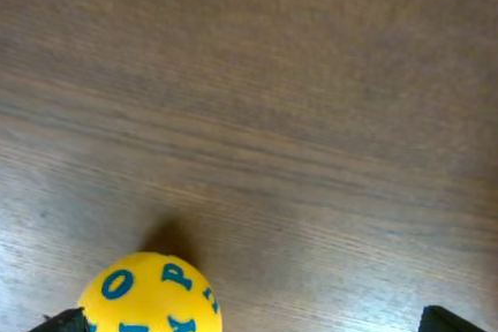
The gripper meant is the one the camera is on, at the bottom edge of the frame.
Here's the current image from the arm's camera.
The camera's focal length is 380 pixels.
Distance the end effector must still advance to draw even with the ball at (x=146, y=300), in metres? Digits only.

0.044

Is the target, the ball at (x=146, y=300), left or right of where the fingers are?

left

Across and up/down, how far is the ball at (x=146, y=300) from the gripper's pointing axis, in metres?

left by 0.043 and down by 0.030

